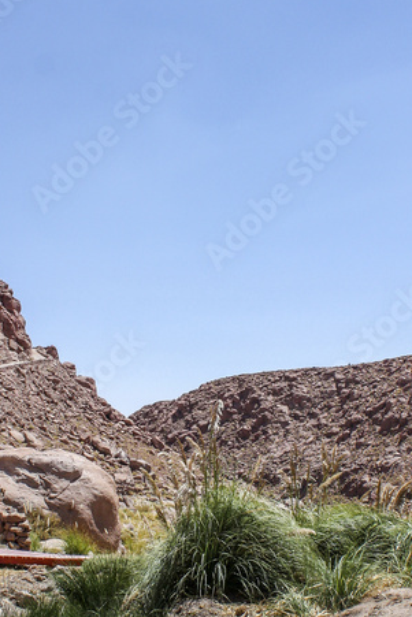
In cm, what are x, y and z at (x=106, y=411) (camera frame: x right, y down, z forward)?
(-627, 649, 5290)

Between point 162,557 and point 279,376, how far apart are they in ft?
194

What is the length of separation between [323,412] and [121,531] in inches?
1804

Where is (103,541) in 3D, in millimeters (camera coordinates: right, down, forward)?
(-1910, 4330, 15409)

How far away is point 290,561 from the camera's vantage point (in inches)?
342

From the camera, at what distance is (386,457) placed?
5162 centimetres

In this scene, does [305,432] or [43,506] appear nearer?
[43,506]

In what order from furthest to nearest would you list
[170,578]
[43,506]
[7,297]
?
[7,297]
[43,506]
[170,578]

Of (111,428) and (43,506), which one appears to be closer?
(43,506)

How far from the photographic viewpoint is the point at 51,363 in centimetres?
5393

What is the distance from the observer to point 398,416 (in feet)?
179

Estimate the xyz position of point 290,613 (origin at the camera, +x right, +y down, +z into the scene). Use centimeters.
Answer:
(82, 295, 796)

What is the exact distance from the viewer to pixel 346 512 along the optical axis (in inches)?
423

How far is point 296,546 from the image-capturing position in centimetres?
882

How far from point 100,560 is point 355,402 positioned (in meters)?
52.0

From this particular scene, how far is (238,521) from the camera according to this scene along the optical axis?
889 centimetres

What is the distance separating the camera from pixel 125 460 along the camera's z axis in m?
43.4

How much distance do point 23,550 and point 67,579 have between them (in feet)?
12.1

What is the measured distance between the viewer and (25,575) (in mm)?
10551

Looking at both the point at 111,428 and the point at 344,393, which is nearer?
the point at 111,428

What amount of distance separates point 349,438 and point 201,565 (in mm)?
49264

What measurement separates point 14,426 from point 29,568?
31.5m

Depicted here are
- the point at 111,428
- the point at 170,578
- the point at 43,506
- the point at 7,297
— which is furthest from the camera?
the point at 7,297
